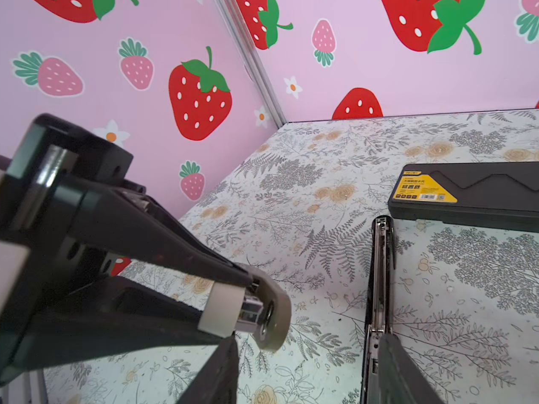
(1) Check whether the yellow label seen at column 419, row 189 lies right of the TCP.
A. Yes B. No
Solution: A. Yes
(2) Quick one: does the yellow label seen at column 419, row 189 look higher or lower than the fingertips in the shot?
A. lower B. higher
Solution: B. higher
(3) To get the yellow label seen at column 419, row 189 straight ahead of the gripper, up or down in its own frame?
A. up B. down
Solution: B. down
